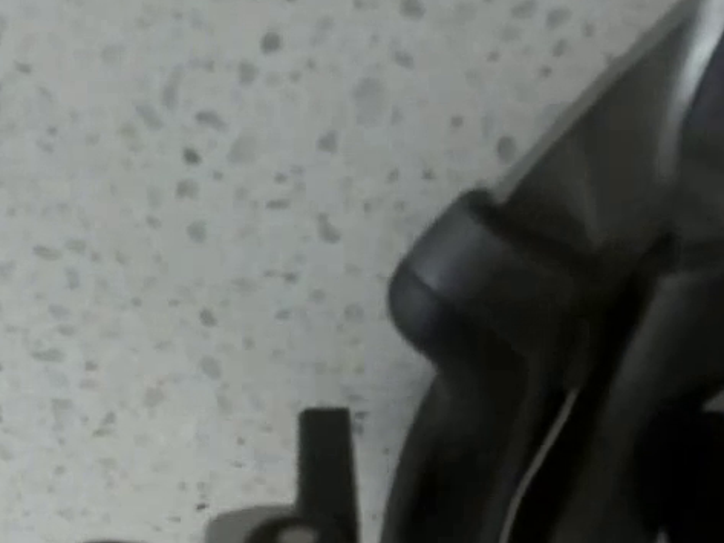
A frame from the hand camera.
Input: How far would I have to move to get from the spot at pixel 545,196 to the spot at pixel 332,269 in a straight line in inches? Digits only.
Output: 1.2
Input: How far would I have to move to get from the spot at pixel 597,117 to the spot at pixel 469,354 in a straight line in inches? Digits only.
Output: 1.3
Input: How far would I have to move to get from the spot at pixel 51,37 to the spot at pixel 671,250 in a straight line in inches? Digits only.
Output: 3.2
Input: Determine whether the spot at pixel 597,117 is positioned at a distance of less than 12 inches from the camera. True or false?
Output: True
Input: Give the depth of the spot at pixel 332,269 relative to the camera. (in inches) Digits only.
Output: 6.2
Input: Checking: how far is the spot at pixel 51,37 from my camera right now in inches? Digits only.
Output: 5.4
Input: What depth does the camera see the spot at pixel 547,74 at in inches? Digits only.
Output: 5.6
